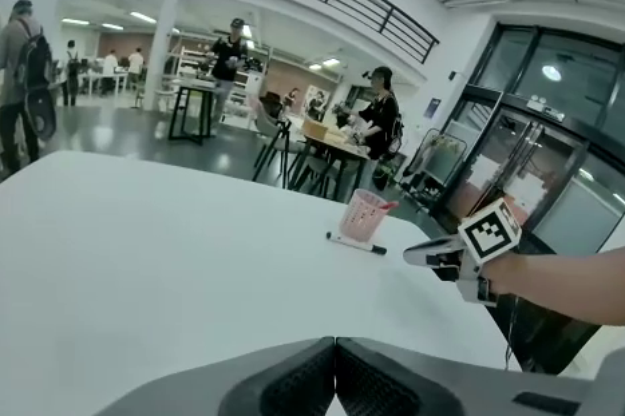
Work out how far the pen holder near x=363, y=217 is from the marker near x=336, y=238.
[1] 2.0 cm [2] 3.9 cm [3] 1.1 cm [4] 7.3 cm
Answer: [4] 7.3 cm
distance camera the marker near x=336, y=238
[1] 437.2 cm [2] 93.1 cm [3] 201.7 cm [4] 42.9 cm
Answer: [4] 42.9 cm
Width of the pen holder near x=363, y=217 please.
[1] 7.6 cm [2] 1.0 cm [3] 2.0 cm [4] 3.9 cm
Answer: [1] 7.6 cm
